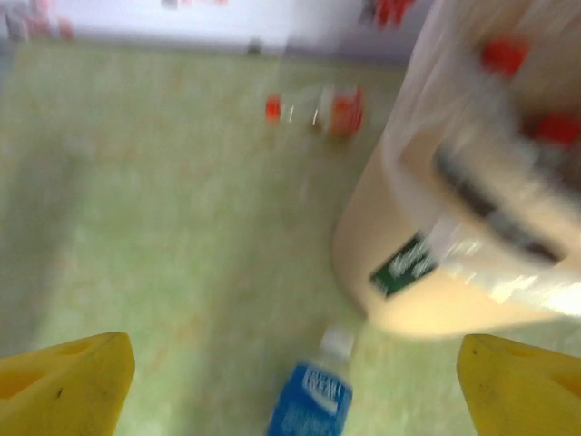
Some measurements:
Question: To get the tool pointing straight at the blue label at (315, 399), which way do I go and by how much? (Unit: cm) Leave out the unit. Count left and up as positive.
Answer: (-1.8, -21.5)

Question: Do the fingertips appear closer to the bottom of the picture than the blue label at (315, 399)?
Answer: nope

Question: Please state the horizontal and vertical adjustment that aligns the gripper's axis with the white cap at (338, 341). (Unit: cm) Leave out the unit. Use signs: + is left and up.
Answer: (-4.6, -22.7)

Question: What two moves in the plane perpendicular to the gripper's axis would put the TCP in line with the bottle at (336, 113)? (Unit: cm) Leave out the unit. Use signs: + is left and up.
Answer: (-5.1, -3.6)

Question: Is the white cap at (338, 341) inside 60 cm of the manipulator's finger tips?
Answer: yep

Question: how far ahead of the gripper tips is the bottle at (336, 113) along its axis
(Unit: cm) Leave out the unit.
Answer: 40.9

